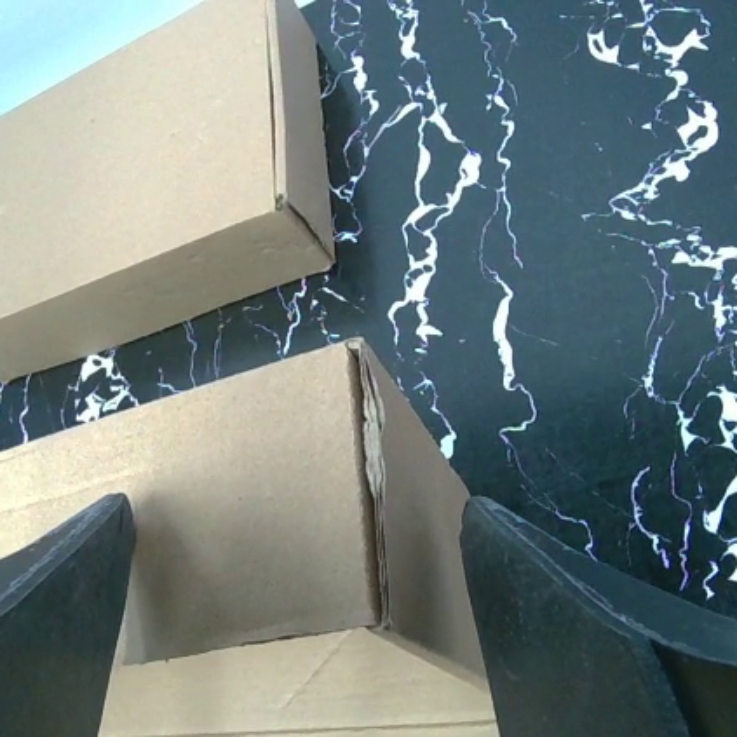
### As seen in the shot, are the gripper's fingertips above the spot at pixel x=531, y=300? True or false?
False.

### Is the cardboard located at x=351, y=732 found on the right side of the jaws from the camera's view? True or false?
True.

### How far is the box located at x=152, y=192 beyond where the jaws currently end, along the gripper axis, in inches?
10 in.

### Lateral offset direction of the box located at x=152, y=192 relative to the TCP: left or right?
Left.

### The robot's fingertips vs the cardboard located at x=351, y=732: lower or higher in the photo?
Higher.

